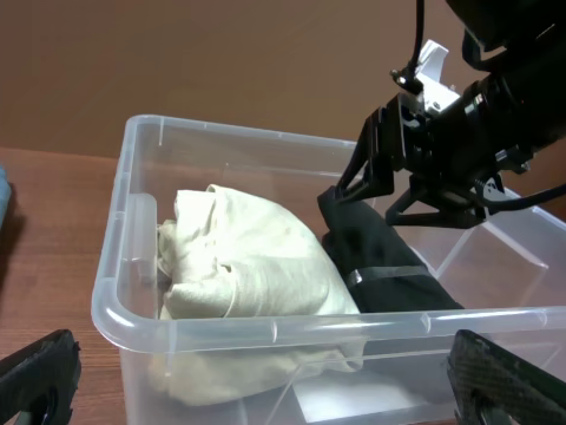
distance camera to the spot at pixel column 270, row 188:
16.8 in
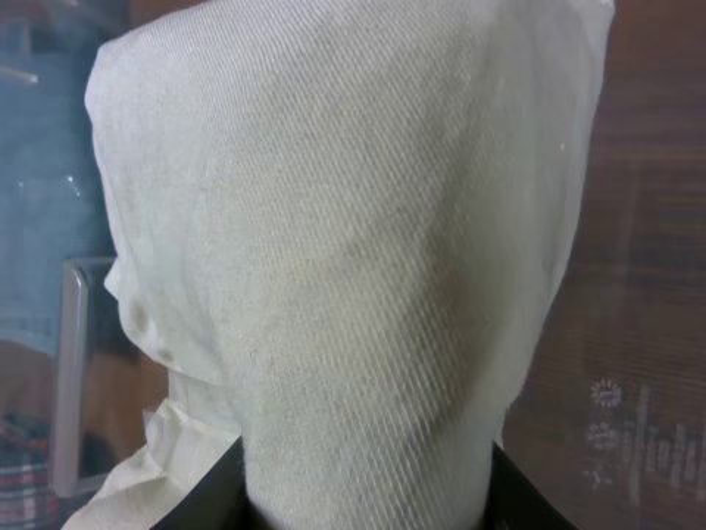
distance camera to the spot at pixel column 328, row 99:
2.9 in
